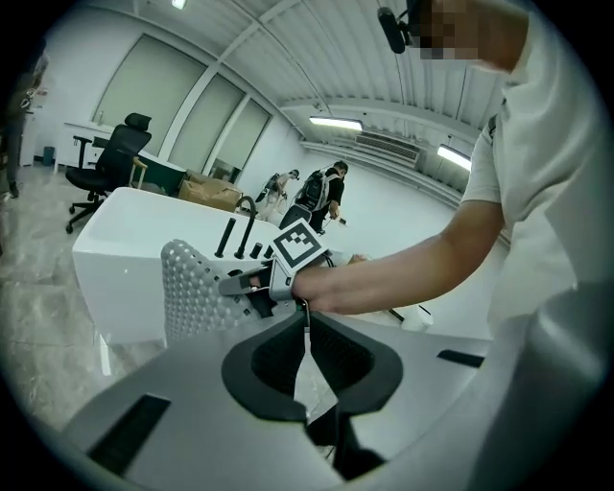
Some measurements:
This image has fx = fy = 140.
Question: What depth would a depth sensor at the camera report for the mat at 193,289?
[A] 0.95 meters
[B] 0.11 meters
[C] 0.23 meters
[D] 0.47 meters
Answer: C

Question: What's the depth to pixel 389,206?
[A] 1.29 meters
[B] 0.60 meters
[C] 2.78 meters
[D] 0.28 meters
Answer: C

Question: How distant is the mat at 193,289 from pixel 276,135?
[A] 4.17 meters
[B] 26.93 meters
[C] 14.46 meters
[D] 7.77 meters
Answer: A

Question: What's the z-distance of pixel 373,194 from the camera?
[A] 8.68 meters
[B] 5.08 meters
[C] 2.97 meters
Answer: C

